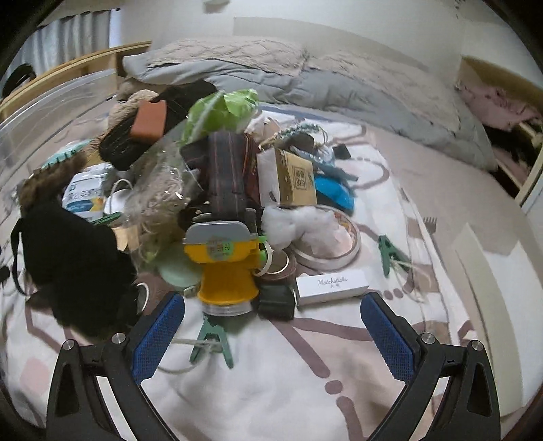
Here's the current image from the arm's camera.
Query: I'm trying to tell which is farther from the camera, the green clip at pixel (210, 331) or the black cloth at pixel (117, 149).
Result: The black cloth sits farther back.
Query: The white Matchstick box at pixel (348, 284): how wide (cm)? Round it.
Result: About 2 cm.
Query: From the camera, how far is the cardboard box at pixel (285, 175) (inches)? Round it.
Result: Depth: 7 in.
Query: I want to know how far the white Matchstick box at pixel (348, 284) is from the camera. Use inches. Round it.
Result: 6 in from the camera.
